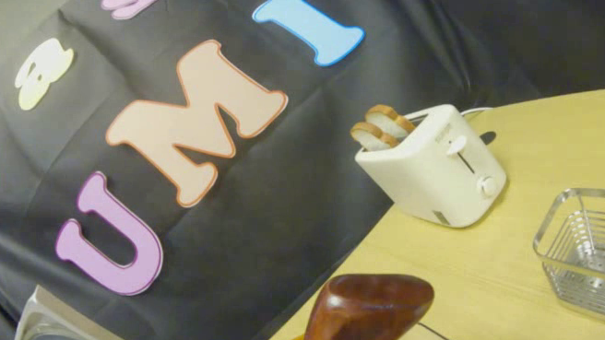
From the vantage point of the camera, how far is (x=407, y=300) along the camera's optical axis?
63 millimetres

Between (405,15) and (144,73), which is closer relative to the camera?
(144,73)

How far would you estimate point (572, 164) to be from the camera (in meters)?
0.294

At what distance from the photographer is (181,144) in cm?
62.0

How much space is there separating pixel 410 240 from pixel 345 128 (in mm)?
347

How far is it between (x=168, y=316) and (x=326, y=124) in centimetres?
65.5

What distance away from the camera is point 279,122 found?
2.214ft

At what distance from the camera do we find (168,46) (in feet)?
2.132

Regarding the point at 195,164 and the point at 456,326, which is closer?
the point at 456,326

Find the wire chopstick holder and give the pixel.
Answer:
(602, 252)

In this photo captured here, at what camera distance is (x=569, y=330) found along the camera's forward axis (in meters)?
0.137

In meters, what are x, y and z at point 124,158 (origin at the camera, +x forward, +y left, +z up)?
(0.595, 0.407, 0.046)

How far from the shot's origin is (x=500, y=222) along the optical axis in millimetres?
332

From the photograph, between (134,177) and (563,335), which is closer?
(563,335)

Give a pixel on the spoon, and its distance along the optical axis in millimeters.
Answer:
(358, 320), 62 millimeters

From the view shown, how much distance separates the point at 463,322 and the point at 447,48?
31.35 inches

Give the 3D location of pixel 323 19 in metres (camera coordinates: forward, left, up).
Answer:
(0.699, -0.042, 0.461)

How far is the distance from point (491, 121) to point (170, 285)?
2.914 feet

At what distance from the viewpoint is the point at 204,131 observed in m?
0.634

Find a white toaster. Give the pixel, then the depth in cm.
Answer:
[432, 164], 35.2 cm
